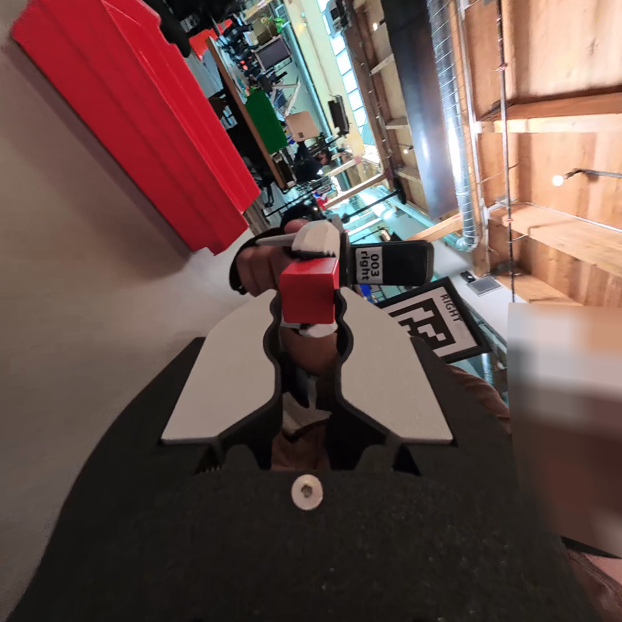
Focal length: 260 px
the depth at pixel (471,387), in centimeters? Roughly 42.1 cm
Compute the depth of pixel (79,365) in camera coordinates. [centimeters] Roughly 19.6 cm
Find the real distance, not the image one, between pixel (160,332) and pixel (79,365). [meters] Roughly 0.087 m
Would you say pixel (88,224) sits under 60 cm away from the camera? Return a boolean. True
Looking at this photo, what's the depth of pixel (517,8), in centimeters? Roughly 266.8 cm
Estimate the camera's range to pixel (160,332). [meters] Roughly 0.280 m
